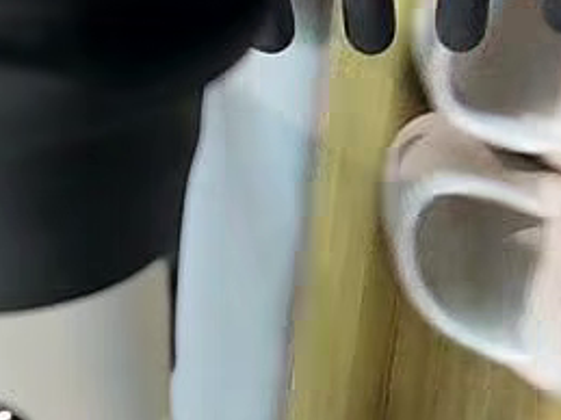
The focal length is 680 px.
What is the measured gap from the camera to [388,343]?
44.6 centimetres

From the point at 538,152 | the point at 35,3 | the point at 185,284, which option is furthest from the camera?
the point at 185,284

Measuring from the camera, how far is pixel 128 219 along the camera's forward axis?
0.058 metres

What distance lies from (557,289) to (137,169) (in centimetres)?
27.1

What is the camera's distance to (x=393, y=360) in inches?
17.64

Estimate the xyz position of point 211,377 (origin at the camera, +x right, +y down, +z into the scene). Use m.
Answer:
(-0.042, 0.104, 0.433)

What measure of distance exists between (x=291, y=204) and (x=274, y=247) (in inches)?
1.15

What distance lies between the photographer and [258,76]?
38.7cm

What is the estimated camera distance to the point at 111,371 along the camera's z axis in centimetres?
6.4

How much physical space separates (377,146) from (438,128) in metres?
0.046

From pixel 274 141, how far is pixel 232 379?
15.5 cm

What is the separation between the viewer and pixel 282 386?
45.0 cm

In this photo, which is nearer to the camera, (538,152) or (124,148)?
(124,148)

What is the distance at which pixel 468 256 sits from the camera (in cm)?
32.3

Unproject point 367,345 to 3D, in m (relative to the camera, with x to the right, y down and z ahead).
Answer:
(0.057, 0.087, 0.441)

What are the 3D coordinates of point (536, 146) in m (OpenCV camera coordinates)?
(0.111, -0.028, 0.287)

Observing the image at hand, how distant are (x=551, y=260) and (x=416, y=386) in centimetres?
16.6

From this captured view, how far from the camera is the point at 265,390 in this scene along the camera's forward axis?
44.8 cm

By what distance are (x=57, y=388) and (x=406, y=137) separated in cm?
33.9

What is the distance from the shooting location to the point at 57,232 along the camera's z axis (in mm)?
55

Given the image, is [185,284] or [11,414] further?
[185,284]

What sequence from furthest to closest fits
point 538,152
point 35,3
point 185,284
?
point 185,284 → point 538,152 → point 35,3
